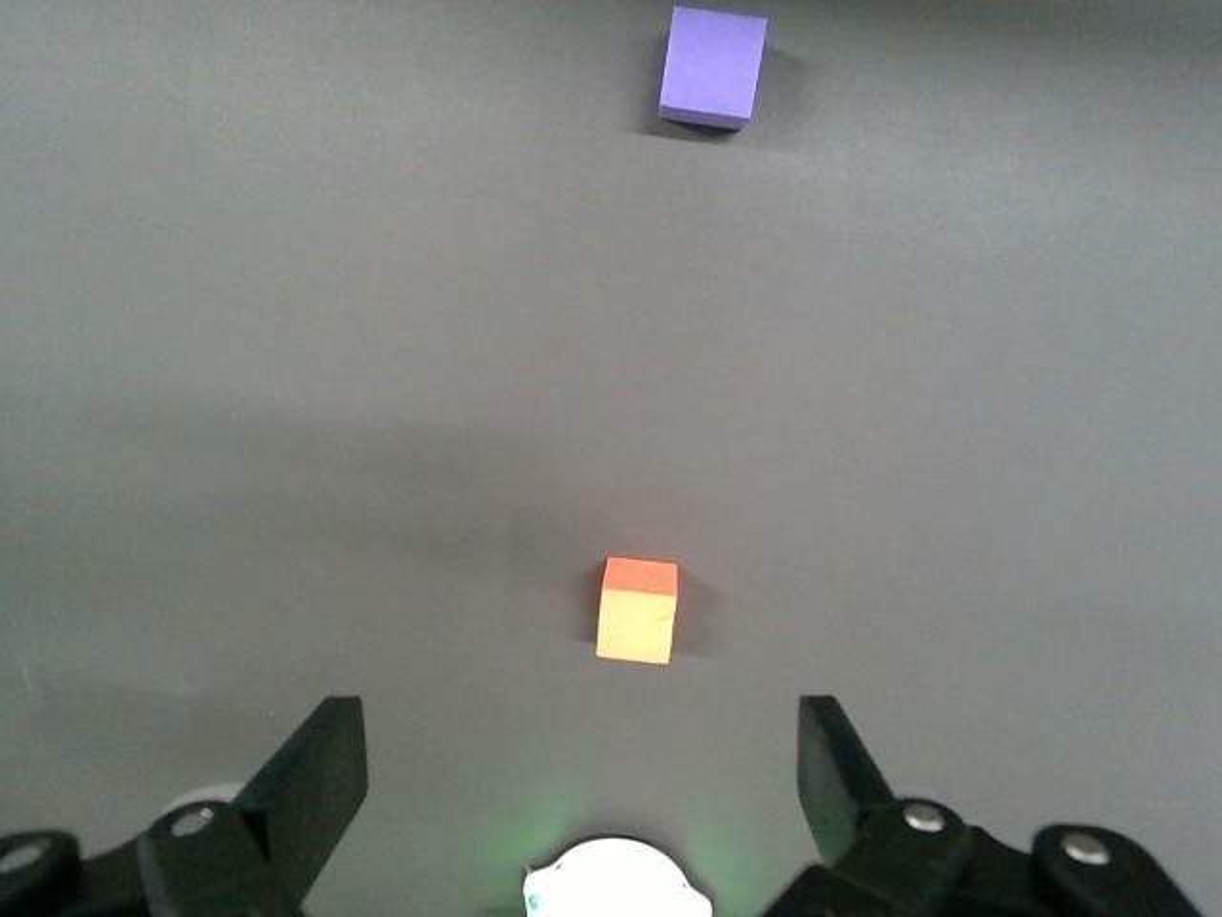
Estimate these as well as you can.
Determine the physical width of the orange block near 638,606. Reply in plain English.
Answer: Just about 6.1 cm.
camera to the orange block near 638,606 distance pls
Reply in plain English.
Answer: Maybe 59.5 cm.
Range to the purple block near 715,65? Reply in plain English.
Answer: 47.9 cm or so.
